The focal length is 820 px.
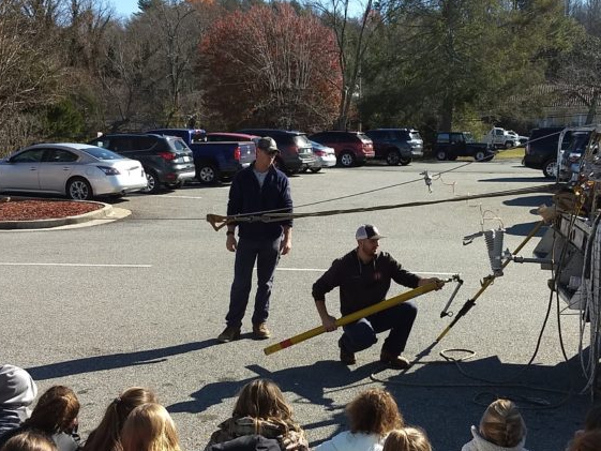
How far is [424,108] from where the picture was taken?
160 feet

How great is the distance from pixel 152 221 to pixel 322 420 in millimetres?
12299

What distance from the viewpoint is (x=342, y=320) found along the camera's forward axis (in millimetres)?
6703

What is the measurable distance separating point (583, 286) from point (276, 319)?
3.76 metres

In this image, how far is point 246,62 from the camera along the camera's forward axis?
1889 inches

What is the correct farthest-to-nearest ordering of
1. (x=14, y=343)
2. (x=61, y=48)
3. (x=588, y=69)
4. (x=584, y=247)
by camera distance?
1. (x=588, y=69)
2. (x=61, y=48)
3. (x=14, y=343)
4. (x=584, y=247)

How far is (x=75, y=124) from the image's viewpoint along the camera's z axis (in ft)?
116

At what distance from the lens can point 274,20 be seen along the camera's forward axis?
4862cm

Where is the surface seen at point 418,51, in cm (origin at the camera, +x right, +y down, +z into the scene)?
(687, -1006, 4798)

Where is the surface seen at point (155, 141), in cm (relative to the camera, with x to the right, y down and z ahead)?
(-427, -246, 2460)

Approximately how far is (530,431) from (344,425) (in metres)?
1.28

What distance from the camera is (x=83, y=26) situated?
4727 centimetres

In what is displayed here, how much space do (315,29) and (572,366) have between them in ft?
149

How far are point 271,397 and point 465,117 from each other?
46.2 meters

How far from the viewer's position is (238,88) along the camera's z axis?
4859 cm

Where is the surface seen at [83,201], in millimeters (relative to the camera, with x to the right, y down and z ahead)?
(-5115, -543, 19571)

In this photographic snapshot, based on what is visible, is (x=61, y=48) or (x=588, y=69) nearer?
(x=61, y=48)

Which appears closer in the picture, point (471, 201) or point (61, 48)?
point (471, 201)

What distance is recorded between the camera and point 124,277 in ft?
35.7

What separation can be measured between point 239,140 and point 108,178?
8722 mm

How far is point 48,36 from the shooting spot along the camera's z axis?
77.7 feet

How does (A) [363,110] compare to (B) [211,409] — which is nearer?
(B) [211,409]

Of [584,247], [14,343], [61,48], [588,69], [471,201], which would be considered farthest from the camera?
[588,69]
